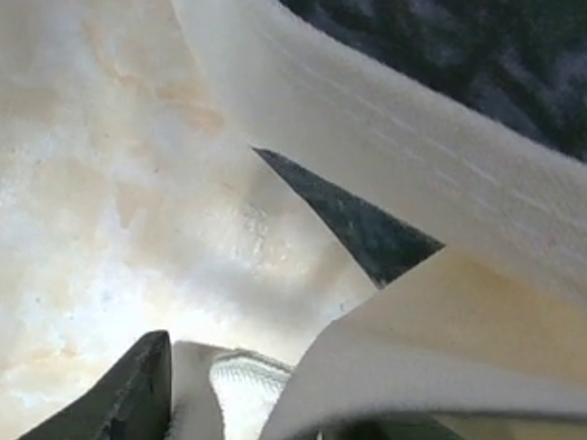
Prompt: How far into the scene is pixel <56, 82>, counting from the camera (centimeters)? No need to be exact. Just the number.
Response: 27

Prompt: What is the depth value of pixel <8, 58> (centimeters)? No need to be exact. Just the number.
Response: 26

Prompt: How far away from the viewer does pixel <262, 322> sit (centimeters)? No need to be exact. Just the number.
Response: 34

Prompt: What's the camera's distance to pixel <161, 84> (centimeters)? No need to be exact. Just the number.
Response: 29

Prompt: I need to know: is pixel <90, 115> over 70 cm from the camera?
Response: No.

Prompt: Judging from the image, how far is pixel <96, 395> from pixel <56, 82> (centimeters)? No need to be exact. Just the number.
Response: 19

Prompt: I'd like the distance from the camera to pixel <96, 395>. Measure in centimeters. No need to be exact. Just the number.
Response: 11

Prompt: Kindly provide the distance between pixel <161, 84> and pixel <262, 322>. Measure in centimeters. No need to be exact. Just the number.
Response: 12

